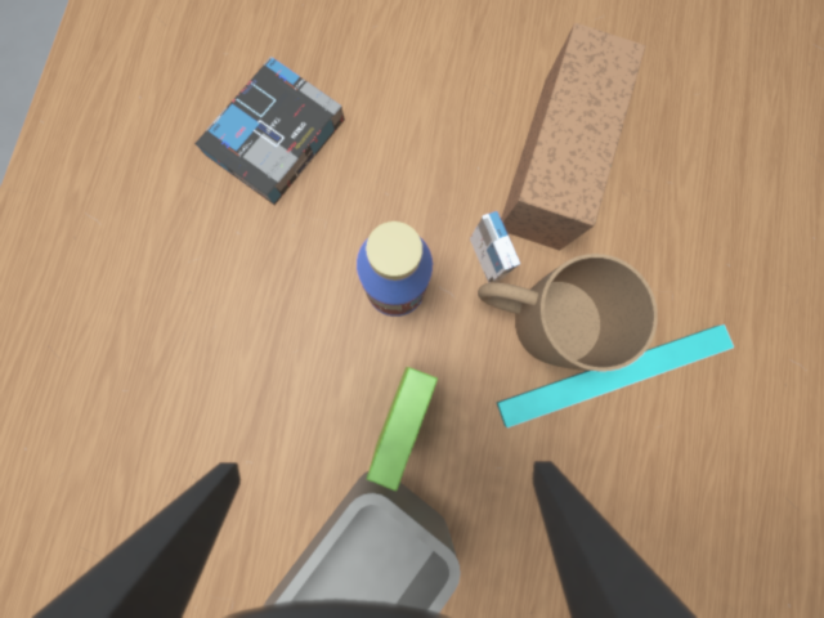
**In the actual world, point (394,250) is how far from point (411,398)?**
8.1 centimetres.

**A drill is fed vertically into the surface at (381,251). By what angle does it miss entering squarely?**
0 deg.

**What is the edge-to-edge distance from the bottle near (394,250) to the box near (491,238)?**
4.8 centimetres.

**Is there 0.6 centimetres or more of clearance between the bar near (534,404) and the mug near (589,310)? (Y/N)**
Y.

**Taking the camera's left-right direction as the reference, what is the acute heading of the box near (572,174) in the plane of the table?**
71 deg.

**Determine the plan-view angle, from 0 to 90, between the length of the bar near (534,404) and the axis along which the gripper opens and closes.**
18 deg.

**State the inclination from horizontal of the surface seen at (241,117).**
0 deg.

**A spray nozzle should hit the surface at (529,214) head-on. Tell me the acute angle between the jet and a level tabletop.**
0 deg.

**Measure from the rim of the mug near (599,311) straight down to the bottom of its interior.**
6.5 centimetres.

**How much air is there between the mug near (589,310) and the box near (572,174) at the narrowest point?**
2.3 centimetres.

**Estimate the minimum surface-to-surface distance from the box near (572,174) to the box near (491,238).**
1.3 centimetres.

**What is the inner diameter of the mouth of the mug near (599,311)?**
7.1 centimetres.

